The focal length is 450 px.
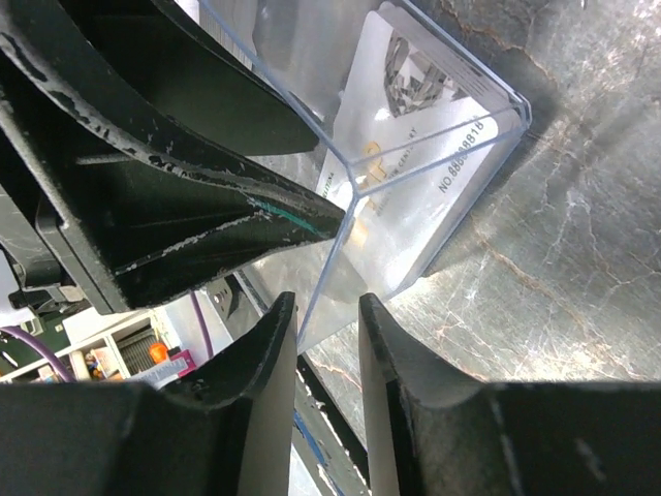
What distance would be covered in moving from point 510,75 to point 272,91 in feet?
0.286

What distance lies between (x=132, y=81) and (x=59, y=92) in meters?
0.074

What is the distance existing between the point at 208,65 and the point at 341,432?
270 millimetres

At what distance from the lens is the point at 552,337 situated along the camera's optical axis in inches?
5.50

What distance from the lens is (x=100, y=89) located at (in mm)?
92

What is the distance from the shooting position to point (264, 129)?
178mm

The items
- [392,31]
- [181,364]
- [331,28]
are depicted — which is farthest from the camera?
[181,364]

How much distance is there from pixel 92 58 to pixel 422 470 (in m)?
0.099

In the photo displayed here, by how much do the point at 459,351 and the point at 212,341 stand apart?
1.390 feet

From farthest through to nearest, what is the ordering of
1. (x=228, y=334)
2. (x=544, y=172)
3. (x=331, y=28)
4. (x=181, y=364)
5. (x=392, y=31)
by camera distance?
1. (x=181, y=364)
2. (x=228, y=334)
3. (x=331, y=28)
4. (x=392, y=31)
5. (x=544, y=172)

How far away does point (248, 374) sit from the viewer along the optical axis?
0.080 m

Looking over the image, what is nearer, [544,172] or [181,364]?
[544,172]

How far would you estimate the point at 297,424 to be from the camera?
15.27 inches

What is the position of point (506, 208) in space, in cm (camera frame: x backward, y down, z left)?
(-13.6, -1.2, -5.4)

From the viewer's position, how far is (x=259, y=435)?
63 mm

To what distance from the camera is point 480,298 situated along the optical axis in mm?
159

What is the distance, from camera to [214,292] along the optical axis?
44.8 cm

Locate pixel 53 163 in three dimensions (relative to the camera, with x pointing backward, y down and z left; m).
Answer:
(-0.096, -0.018, 0.060)

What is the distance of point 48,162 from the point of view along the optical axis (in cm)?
9.5

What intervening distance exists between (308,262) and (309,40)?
0.124 m

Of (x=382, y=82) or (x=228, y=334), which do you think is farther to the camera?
(x=228, y=334)

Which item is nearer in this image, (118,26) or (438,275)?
(118,26)

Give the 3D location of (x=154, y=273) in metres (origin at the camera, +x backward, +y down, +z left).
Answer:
(-0.144, 0.008, 0.057)
